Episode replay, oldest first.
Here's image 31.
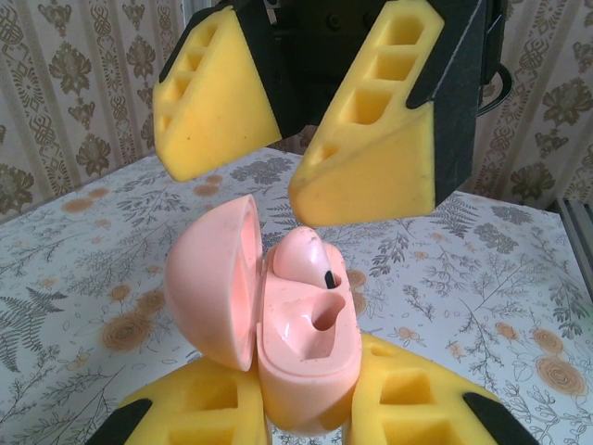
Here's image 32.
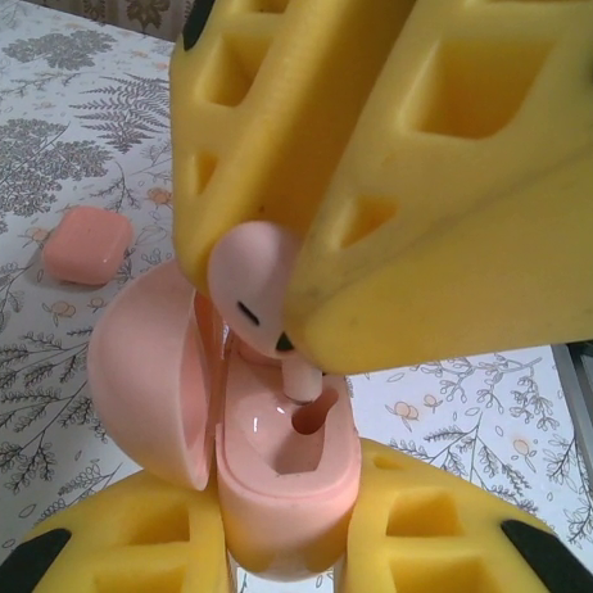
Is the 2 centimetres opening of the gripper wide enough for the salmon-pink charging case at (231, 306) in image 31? Nope
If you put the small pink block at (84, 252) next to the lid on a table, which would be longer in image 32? The small pink block
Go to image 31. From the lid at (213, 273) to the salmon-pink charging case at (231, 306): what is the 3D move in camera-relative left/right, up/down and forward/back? Right: 0.4 centimetres, then down: 0.5 centimetres, then back: 0.2 centimetres
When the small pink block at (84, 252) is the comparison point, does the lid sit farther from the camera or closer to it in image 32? Closer
